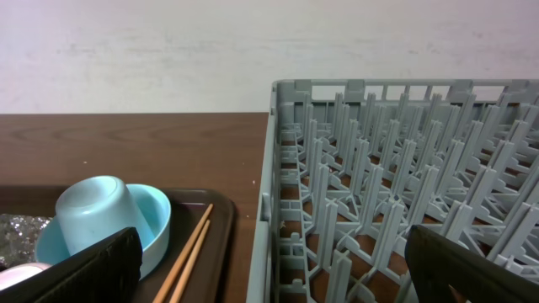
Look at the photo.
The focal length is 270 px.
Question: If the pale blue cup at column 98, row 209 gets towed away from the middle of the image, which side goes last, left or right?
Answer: right

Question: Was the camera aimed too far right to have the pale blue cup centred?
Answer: yes

